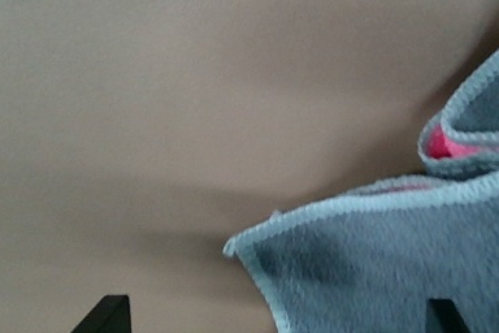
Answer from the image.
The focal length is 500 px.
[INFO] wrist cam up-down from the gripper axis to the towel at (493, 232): up 30 mm
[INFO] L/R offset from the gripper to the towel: right 63 mm
